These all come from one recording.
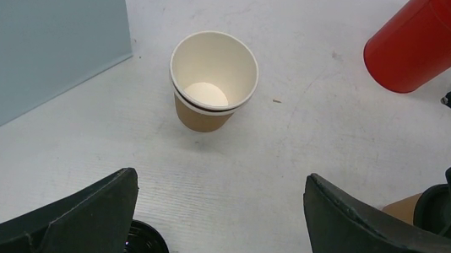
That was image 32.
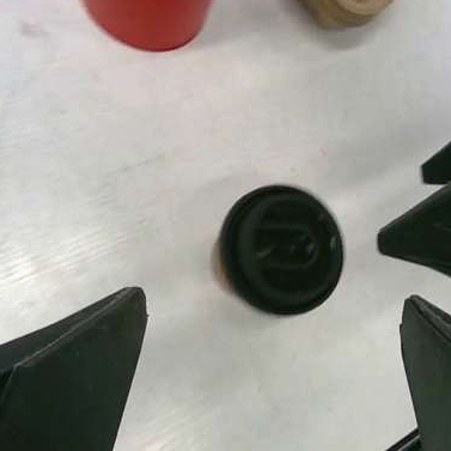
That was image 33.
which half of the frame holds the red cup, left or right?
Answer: left
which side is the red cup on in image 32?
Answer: right
